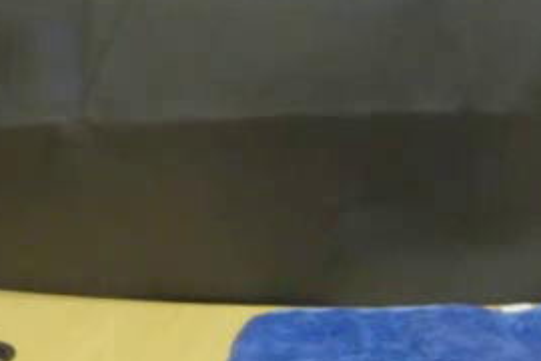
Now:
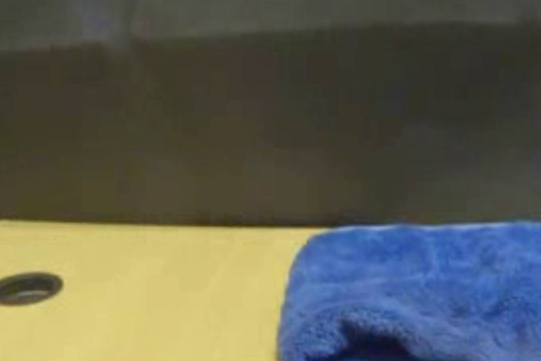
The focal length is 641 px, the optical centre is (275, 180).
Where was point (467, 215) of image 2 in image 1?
[407, 292]
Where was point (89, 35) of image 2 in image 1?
[46, 112]
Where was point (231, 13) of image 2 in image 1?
[182, 95]
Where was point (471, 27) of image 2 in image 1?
[412, 112]
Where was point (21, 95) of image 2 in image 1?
out of view
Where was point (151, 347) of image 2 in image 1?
out of view
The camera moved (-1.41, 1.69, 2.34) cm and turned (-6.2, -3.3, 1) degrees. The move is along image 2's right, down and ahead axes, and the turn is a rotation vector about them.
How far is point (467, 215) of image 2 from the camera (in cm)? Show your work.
Same point in image 1: (407, 292)
Lens distortion: too large to triangulate
Depth: about 54.6 cm
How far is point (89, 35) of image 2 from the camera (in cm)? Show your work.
Same point in image 1: (46, 112)
Lens distortion: too large to triangulate
Depth: about 52.9 cm
